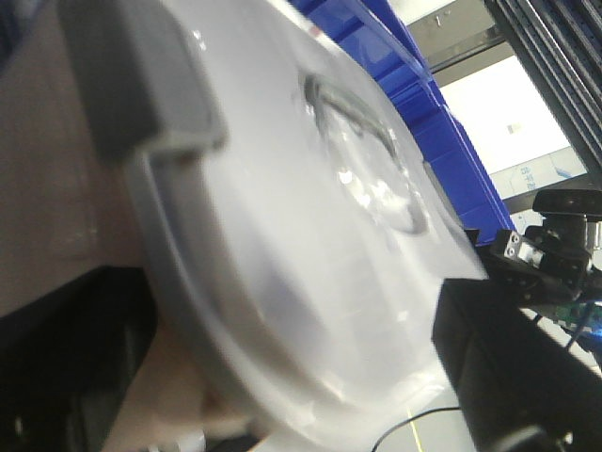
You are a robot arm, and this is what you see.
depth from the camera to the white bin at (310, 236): 14.5 centimeters
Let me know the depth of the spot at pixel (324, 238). 15.2 centimeters
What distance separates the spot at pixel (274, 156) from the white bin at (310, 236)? 2.9 centimeters
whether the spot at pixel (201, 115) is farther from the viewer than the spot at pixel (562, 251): Nope
